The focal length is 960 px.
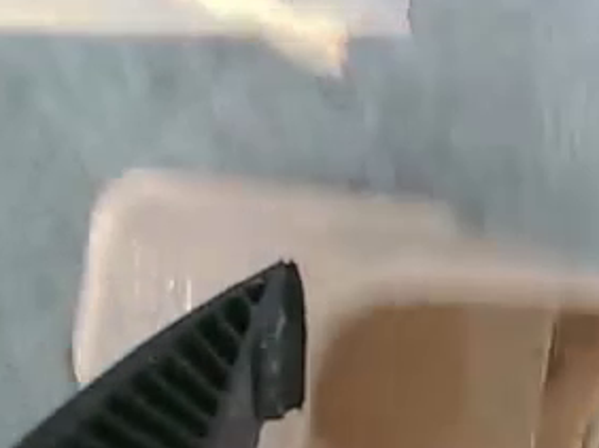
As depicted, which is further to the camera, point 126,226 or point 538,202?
point 538,202

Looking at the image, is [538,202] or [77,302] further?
[538,202]

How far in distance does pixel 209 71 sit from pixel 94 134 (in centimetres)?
4.2

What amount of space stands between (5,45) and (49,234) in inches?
2.30

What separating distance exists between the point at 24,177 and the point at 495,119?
0.174 meters

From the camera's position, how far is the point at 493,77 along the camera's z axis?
0.360 metres

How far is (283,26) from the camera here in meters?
0.322

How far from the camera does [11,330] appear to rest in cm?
30.3

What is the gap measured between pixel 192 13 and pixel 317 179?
7.2cm

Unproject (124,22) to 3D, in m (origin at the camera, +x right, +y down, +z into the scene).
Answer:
(-0.054, -0.063, 0.300)

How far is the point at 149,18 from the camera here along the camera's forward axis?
11.93 inches

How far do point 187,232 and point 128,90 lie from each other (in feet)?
0.165

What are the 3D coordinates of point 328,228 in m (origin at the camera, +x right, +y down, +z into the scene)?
(0.010, 0.002, 0.341)

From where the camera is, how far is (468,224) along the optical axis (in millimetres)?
365

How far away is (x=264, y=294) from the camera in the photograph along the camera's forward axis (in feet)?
0.403

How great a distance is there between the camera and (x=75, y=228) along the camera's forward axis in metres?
0.305

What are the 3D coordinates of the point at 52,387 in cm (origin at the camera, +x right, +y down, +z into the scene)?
(-7.6, 5.0, 31.1)

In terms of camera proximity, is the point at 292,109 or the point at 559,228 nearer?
the point at 292,109

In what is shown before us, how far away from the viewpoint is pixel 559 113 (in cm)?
37.5

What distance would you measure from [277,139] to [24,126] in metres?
0.082

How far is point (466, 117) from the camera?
358 millimetres
